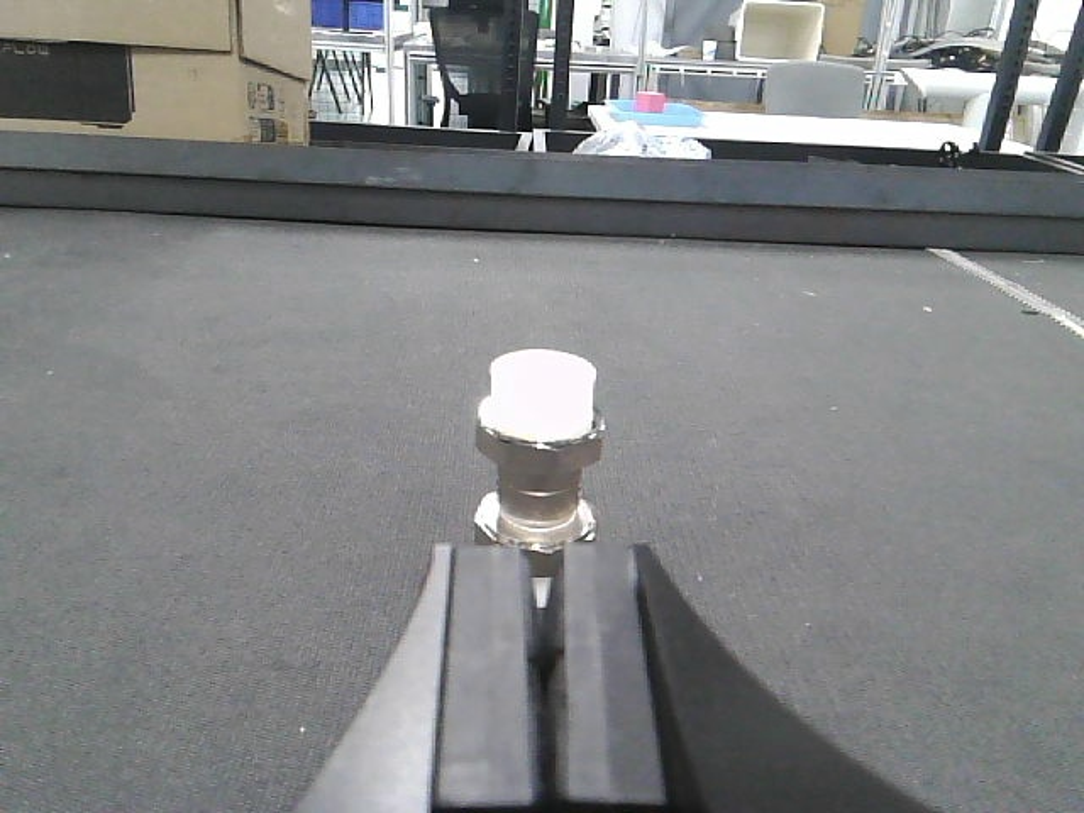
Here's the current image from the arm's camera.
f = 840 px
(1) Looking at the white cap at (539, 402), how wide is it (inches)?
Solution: Best guess: 1.5 in.
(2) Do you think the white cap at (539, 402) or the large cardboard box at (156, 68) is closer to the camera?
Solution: Pretty sure it's the white cap.
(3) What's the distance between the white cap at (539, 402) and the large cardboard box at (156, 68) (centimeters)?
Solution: Approximately 77.2 cm.
